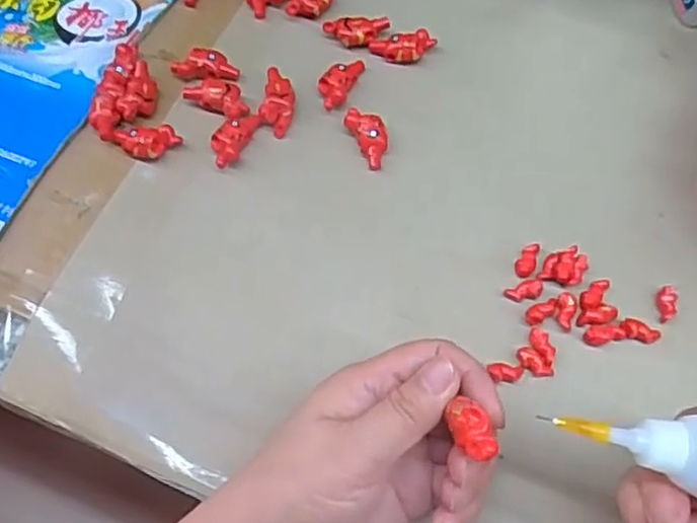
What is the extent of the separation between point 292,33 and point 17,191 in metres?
0.185

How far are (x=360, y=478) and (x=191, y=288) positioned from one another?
0.147 metres

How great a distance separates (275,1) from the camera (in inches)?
16.75

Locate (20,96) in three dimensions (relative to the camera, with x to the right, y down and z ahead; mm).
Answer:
(-192, -97, 398)

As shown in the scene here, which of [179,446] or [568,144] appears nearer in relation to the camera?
[179,446]

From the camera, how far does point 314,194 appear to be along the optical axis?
366mm

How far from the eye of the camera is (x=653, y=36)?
41.2 centimetres

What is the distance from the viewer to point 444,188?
1.192 feet

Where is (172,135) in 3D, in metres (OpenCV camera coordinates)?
(-0.098, -0.070, 0.376)

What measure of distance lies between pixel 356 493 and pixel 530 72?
0.884 feet

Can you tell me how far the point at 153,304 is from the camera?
1.123ft

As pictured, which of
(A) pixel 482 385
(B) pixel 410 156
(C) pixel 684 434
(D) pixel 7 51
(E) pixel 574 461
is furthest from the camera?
(D) pixel 7 51

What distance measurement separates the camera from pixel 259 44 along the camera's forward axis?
1.368 feet

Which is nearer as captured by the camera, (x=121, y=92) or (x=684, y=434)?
(x=684, y=434)

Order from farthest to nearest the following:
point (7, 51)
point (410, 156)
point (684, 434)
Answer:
point (7, 51) → point (410, 156) → point (684, 434)

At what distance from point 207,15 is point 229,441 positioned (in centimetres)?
26.7

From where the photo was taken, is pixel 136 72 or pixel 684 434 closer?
pixel 684 434

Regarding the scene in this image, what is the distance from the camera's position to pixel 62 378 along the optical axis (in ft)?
1.081

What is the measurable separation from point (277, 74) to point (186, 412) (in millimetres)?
197

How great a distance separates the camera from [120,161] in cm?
37.8

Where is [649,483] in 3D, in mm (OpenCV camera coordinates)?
(105, 78, 237)

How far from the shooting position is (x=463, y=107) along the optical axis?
0.386 metres

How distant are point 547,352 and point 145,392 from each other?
0.192 metres
